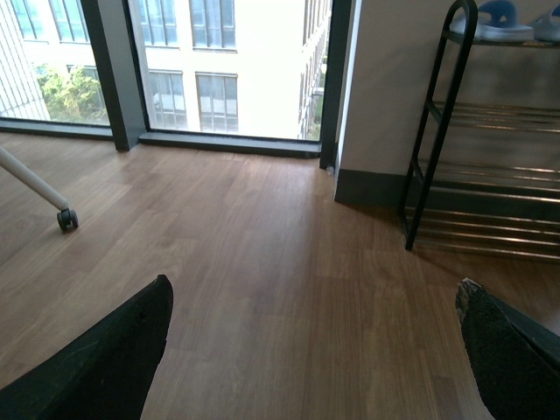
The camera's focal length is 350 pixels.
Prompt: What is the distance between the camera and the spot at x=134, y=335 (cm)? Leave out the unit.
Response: 7.7

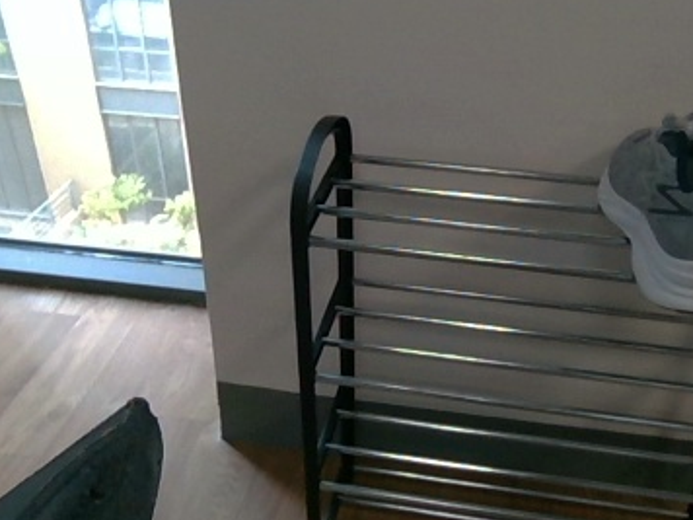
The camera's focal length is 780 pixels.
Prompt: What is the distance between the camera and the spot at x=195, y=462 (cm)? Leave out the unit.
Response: 107.6

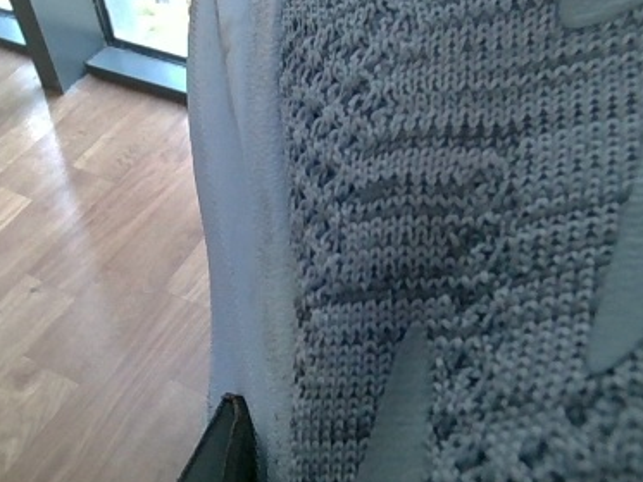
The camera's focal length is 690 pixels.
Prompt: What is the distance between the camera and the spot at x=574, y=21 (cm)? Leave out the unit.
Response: 7.6

